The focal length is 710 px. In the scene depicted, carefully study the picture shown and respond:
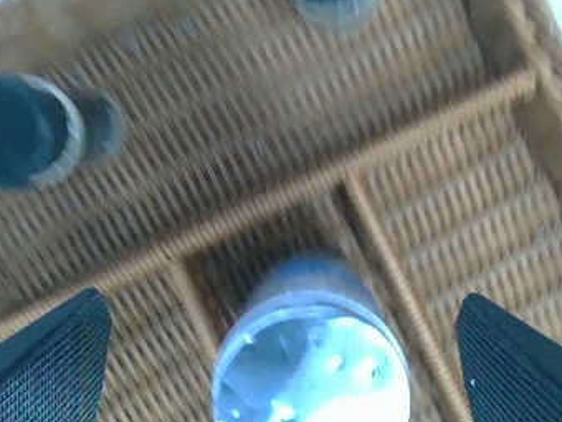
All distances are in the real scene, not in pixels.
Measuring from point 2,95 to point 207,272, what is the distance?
14.0cm

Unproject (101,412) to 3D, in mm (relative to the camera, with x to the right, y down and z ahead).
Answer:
(-90, 102, 360)

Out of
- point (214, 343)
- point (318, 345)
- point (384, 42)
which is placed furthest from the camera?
point (384, 42)

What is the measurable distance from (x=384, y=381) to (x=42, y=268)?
0.720 ft

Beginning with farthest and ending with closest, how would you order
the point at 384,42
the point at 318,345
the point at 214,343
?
the point at 384,42 → the point at 214,343 → the point at 318,345

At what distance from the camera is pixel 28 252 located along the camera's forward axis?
36.0cm

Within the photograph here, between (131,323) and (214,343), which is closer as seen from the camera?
(214,343)

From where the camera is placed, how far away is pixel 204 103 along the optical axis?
353 millimetres

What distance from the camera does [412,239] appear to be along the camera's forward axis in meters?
0.350

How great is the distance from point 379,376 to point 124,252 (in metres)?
0.192

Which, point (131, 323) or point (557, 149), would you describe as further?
point (131, 323)

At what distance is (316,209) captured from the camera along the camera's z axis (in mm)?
351

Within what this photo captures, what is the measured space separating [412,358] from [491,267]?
59 mm

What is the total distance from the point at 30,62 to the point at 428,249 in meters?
0.212

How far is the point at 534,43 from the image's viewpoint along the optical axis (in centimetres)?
29.1

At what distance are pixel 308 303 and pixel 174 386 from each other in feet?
0.578

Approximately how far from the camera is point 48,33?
324mm

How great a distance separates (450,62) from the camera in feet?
1.134

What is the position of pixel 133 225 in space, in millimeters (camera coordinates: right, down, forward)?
(-74, 8, 357)

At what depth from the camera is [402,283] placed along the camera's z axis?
0.986 ft

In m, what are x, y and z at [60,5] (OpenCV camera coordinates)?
(-0.095, -0.088, 0.308)

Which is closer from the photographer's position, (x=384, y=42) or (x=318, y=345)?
(x=318, y=345)

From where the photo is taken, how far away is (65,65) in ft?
1.162
